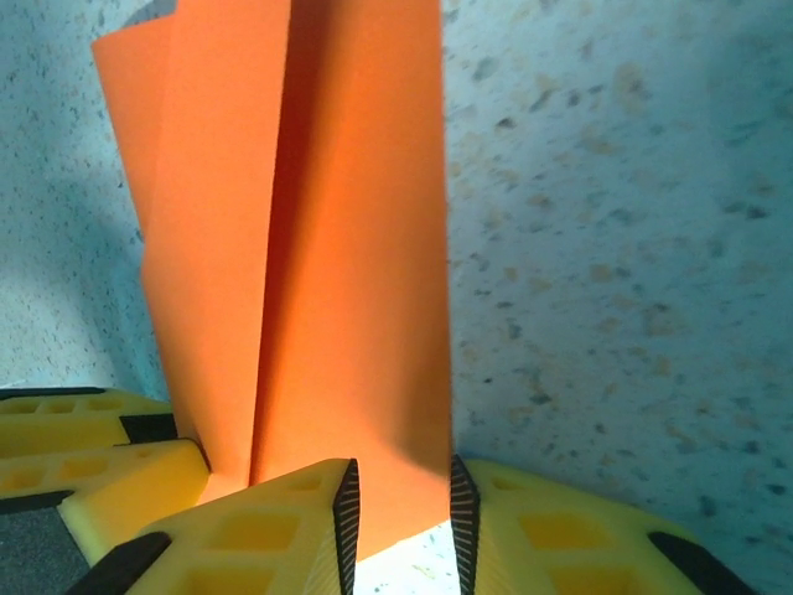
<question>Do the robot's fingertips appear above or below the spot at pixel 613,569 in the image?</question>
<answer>above</answer>
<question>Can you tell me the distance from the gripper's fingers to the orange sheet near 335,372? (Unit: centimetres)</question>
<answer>2.8cm</answer>
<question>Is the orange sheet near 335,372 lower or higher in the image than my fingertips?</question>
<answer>higher</answer>
